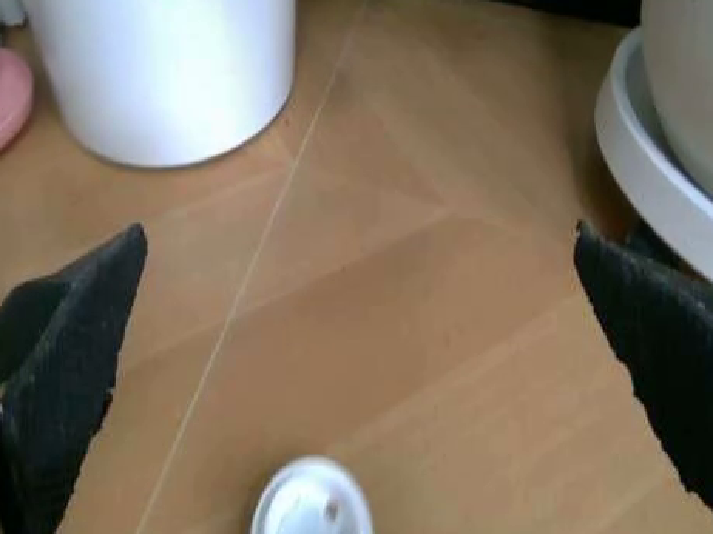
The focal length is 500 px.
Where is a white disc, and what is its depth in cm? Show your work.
Position in the image: (315, 516)
Edges: (253, 513), (369, 513)
Size in the image = 369 − 253 = 116 px
Physical size ≈ 9.7 cm
Distance from the camera = focal length × physical size ÷ size in the image = 500 × 9.7 ÷ 116 = 41.8 cm
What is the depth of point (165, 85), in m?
0.588
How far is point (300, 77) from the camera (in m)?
0.770
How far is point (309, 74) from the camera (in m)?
0.774
